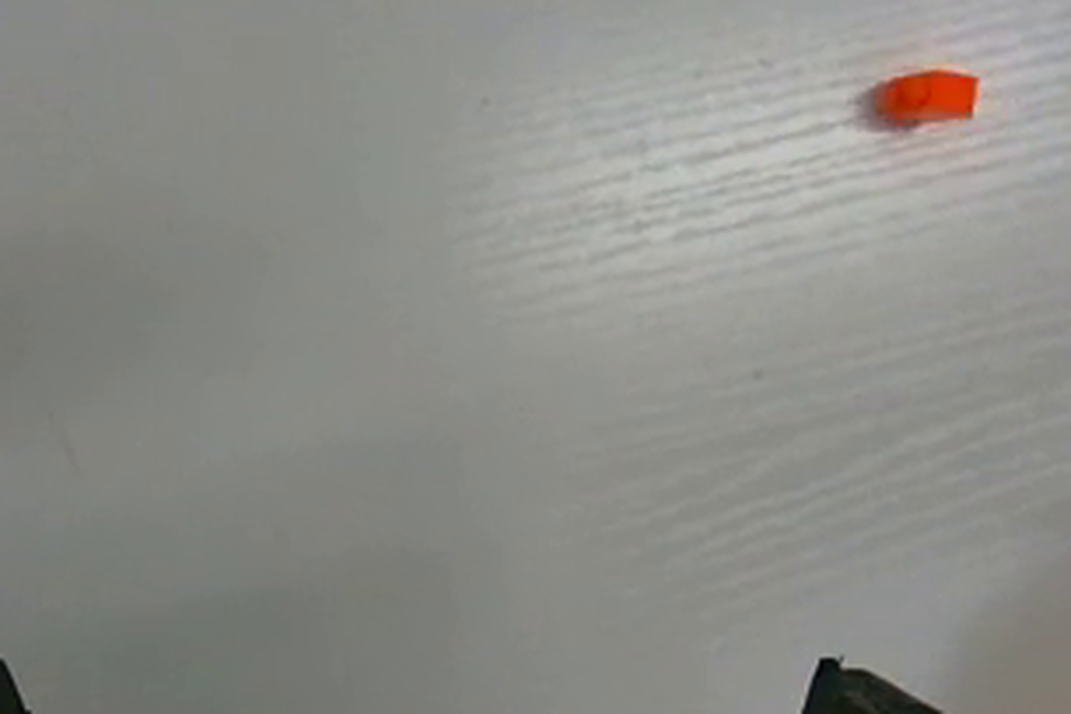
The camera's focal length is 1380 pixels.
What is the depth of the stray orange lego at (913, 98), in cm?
26.8
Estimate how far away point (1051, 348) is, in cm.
28.3
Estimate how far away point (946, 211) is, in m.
0.276
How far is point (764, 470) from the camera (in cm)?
28.3
